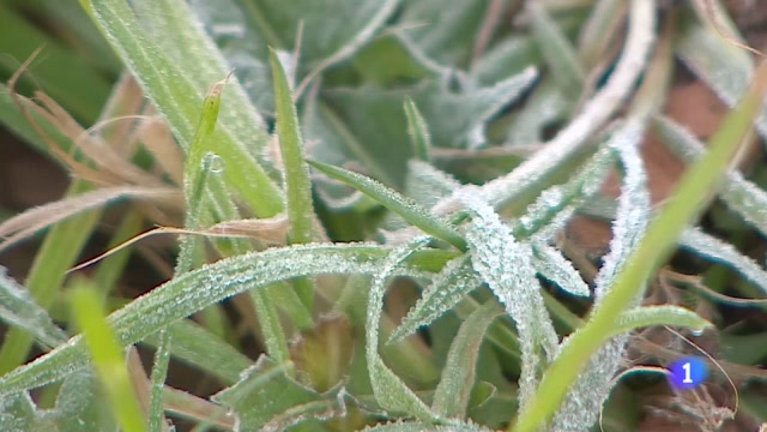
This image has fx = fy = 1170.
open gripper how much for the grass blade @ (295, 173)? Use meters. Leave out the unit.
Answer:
0.003
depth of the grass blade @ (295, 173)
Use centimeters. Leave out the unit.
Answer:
17.1
